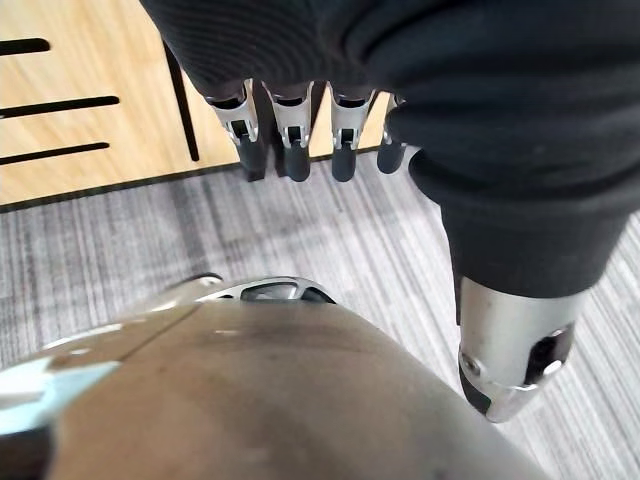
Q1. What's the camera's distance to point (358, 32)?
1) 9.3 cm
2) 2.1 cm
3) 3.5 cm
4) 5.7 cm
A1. 4

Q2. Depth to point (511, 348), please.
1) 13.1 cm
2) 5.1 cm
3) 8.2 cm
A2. 3

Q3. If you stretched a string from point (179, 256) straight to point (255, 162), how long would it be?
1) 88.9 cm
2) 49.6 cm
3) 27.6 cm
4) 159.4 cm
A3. 2

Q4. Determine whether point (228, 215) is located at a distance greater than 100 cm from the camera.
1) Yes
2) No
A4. 2

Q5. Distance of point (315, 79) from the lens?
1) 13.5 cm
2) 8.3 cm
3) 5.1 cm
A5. 2

